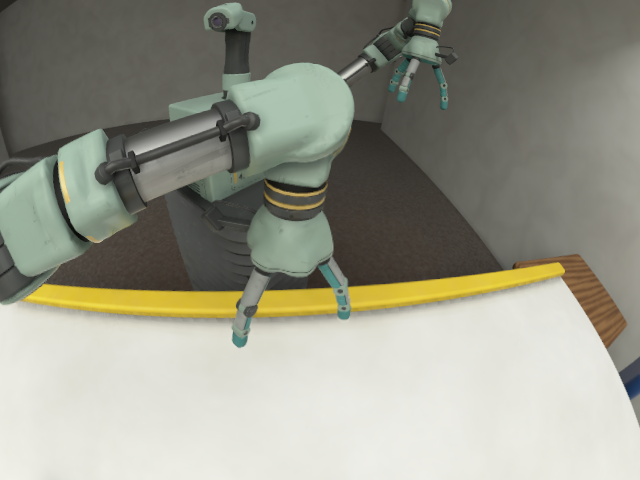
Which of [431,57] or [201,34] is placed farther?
[201,34]

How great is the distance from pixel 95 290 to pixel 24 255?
18.51 inches

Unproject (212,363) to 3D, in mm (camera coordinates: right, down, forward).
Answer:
(-194, 223, 414)

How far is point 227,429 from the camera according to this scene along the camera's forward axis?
1.082 ft

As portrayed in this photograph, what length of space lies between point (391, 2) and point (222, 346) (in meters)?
5.242

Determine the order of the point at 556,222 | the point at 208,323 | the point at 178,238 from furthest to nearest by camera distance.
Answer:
the point at 556,222
the point at 178,238
the point at 208,323

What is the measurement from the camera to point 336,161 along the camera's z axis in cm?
301.8

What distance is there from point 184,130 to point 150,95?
17.029ft

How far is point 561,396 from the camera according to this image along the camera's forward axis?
0.370 m

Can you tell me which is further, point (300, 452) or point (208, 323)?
point (208, 323)

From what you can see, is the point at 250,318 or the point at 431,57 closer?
the point at 250,318

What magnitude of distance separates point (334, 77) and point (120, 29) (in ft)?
17.898

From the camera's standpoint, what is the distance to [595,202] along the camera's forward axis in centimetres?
102.6

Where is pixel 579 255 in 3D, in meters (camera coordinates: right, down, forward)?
(1.643, 0.098, 1.095)

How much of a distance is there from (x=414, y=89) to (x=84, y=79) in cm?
585.1

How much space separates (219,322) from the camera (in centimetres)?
48.0

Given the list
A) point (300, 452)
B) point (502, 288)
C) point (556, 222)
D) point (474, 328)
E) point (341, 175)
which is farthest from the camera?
point (341, 175)

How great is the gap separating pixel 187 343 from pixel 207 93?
15.432 feet

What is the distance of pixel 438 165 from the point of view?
2.849 m

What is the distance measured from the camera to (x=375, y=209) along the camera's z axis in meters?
2.335

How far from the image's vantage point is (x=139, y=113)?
3.726m

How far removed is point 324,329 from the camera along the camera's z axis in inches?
19.76

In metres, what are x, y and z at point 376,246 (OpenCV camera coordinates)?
(0.424, 0.049, 1.954)
